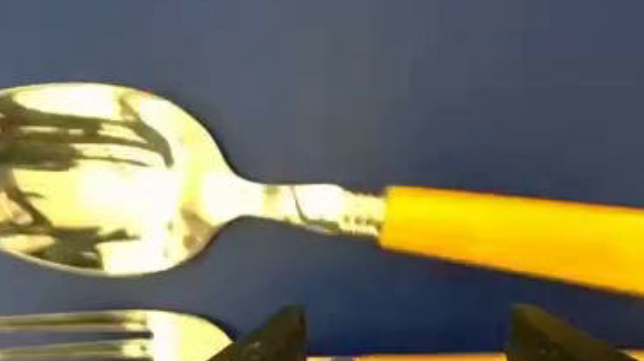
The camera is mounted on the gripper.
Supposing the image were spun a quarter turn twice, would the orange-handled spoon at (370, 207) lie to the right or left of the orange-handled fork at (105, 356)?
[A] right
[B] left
[B] left
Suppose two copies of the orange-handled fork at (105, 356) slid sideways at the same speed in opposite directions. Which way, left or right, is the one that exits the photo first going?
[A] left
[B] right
[A] left
